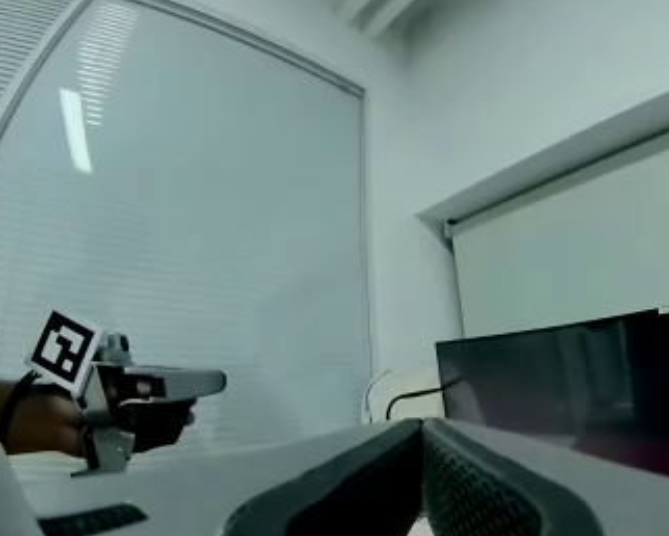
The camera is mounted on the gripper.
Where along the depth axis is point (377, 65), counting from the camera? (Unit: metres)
Roughly 1.466 m
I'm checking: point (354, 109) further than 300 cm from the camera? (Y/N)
N
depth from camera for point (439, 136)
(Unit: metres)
Roughly 1.274 m
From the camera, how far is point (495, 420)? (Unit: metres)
Roughly 0.668 m
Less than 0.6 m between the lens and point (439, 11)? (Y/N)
N
